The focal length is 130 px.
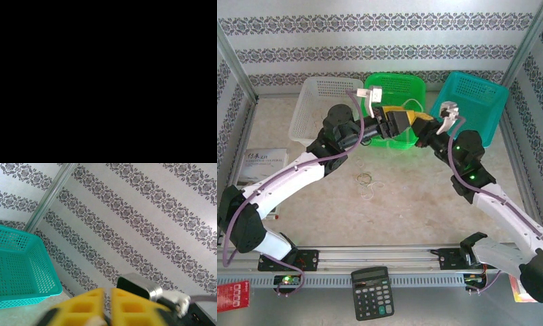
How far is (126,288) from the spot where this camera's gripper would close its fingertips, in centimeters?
5.2

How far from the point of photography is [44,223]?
72.0cm

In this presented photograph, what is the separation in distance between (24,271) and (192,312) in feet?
2.019

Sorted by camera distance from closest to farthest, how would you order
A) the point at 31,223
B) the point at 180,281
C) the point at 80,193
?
1. the point at 180,281
2. the point at 80,193
3. the point at 31,223

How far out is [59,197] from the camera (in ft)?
2.221

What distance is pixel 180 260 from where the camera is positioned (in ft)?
1.861

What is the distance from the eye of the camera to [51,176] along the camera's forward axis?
61.6 cm

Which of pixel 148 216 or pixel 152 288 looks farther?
pixel 148 216

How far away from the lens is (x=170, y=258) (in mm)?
578

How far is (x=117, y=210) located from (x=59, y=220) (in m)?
0.308

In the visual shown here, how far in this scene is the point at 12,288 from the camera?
481mm

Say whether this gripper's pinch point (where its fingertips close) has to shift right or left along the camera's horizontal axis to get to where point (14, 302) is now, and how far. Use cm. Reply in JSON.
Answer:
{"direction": "left", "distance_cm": 27.8}

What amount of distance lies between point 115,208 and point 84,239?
21.1 centimetres

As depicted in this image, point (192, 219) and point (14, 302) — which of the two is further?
point (192, 219)

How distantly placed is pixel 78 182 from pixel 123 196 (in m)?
0.237

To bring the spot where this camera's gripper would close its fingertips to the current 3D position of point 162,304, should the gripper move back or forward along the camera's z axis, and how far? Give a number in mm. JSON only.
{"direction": "forward", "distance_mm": 26}

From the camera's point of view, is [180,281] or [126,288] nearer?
[126,288]

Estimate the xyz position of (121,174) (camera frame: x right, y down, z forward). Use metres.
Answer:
(0.066, -0.313, 0.586)

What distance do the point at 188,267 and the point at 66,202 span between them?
638mm

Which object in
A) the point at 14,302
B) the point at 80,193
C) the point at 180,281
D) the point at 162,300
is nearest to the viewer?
the point at 162,300

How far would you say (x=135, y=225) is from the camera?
0.599 metres

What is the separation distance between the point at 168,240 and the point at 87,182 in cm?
45.8

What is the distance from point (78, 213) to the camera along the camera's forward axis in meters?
0.662

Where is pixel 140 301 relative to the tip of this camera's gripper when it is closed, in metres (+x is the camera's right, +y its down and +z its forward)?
(0.018, -0.004, -0.023)

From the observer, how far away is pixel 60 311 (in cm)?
6.2

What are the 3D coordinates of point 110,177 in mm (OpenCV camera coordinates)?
(19, -308, 600)

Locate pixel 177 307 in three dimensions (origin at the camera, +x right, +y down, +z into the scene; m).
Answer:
(0.067, 0.058, 0.124)
